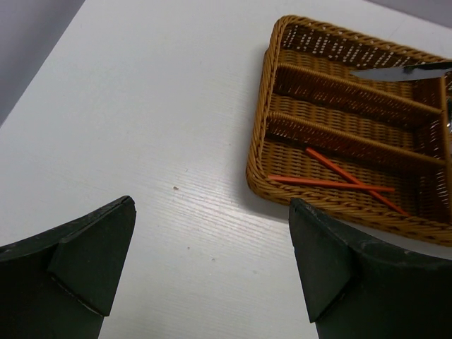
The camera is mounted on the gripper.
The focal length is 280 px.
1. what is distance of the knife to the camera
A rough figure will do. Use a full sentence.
Relative to the camera, the knife sits at a depth of 313mm.
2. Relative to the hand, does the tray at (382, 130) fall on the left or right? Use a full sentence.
The lateral correction needed for the tray is to the right.
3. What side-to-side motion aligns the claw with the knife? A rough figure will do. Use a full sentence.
To line the gripper up with the knife, it needs to move 239mm right.
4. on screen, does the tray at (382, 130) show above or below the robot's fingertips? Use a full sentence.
In the photo, the tray at (382, 130) is above the robot's fingertips.
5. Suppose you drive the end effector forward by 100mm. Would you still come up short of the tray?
Yes.
